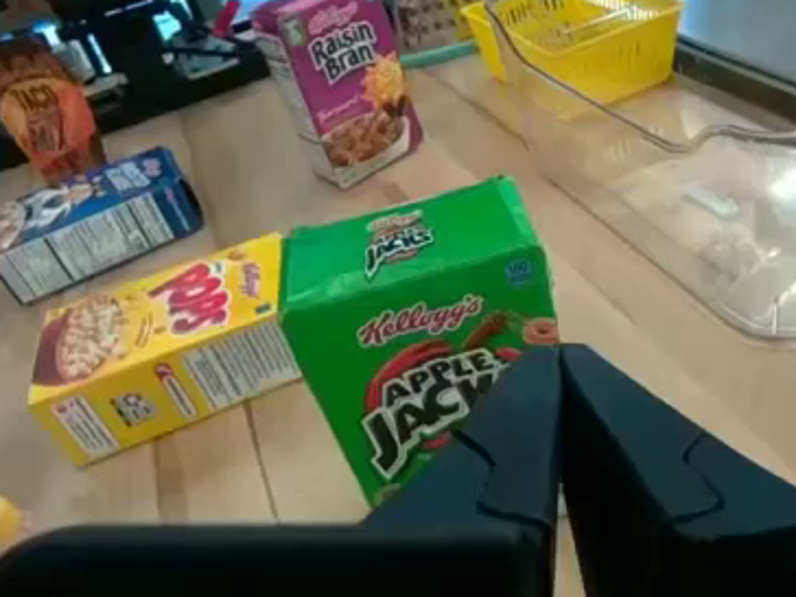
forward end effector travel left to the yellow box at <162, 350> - 19cm
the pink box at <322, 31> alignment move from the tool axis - 12cm to the left and 4cm up
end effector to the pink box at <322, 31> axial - 37cm
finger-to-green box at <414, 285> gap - 9cm
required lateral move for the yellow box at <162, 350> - Left
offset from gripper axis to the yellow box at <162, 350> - 16cm to the left and 9cm down
